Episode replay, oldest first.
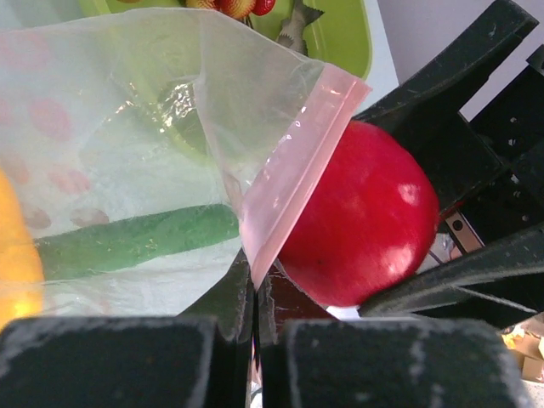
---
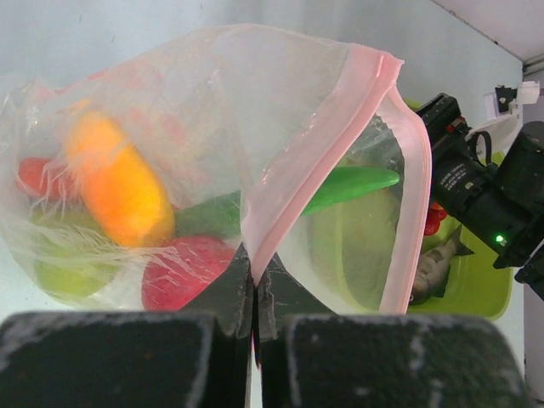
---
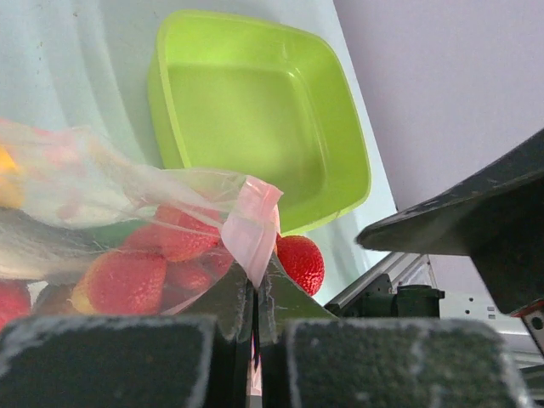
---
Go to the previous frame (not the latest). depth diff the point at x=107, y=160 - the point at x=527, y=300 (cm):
-47.5
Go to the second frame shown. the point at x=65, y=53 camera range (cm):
35.2
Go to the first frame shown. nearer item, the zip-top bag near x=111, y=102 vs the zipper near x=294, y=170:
zipper
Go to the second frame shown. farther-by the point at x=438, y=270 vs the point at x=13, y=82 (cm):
21.9
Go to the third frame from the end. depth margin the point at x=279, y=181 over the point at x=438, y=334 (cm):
9.5
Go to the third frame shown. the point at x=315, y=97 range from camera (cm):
63.9
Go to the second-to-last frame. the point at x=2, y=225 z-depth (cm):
30.0
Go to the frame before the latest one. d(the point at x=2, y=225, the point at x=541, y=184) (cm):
45.2
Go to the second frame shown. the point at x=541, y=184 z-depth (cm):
30.5
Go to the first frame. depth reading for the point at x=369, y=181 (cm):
13.7
